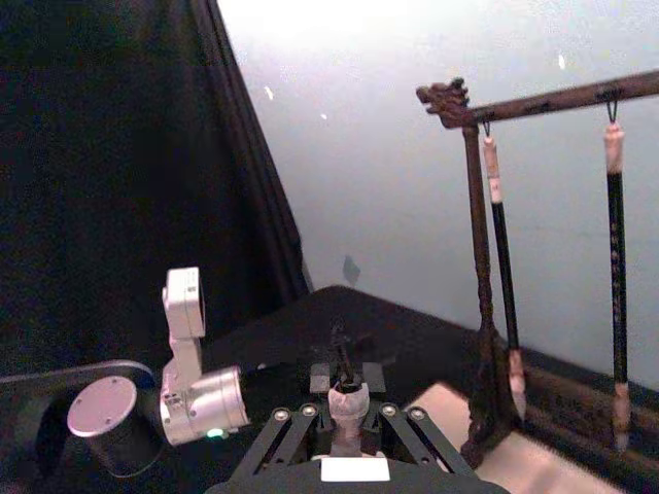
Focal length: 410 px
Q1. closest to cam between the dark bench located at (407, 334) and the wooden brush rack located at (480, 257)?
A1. the wooden brush rack

